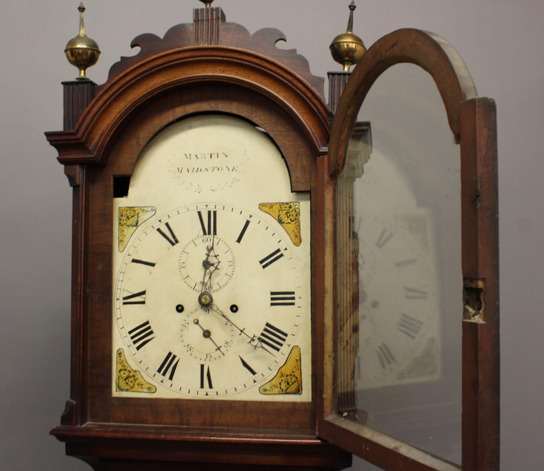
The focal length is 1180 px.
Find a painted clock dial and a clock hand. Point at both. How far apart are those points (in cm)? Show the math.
Painted clock dial: pixel (213, 268), depth ≈ 177.9 cm
Clock hand: pixel (243, 332), depth ≈ 176.4 cm
Offset across the image ≈ 10.7 cm
Depth offset = 177.9 - 176.4 = 1.5 cm
Total distance = √(offset across the image² + depth offset²) = √(10.7² + 1.5²) = 10.8 cm
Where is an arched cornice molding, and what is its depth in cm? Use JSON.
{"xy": [178, 78], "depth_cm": 178.0}
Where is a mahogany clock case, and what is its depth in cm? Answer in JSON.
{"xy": [95, 178], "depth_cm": 181.9}
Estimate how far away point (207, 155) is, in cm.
179.8
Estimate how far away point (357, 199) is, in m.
1.653
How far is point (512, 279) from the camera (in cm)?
222.0
